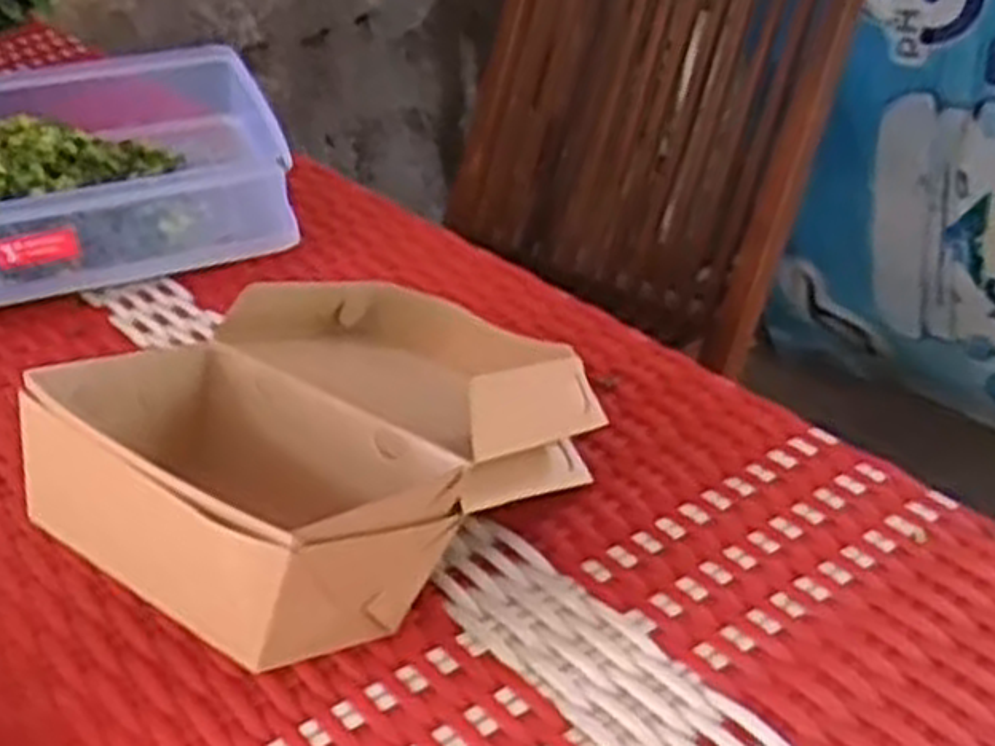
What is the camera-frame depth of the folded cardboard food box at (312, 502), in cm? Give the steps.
Edge pixels: (74, 553), (582, 359)
True size across the line of sight ≈ 21.1 cm
Apparent size = sqrt((582 - 74)^2 + (553 - 359)^2) = 544 px
Focal length ≈ 1240 px
Distance = focal length * true size / apparent size = 1240 * 21.1 / 544 = 48.1 cm
